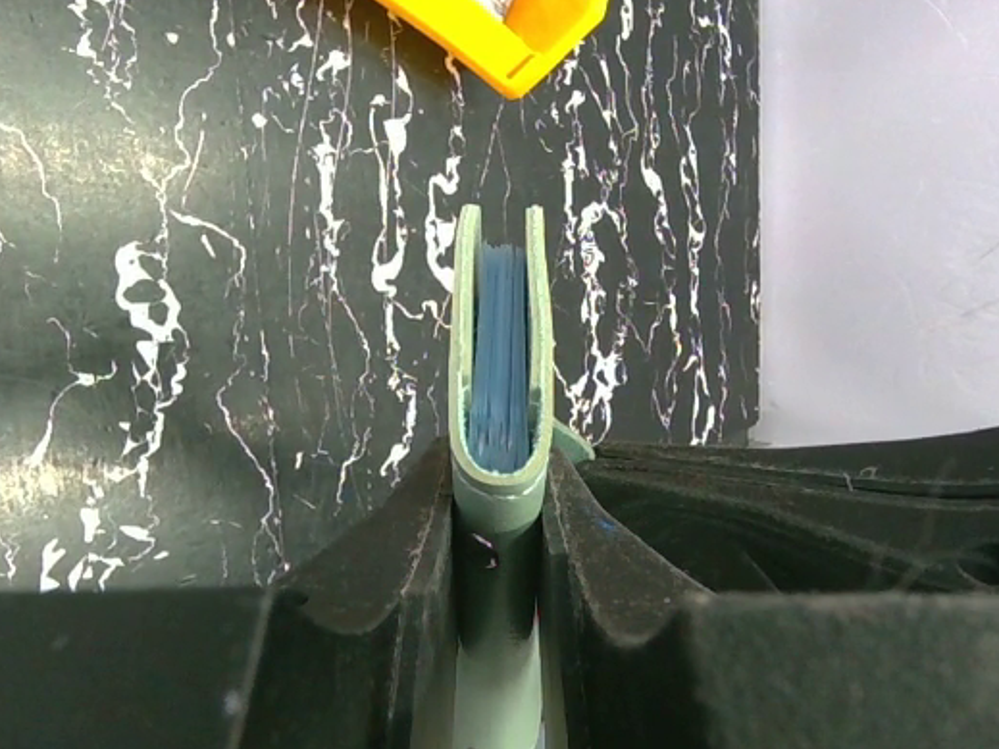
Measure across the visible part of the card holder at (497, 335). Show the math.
Real span ≈ 1.2 cm
Edges: (455, 496), (543, 496)
Apparent span = 543 - 455 = 88 px
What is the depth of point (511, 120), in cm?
47.0
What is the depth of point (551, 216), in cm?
50.4
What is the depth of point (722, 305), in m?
0.678
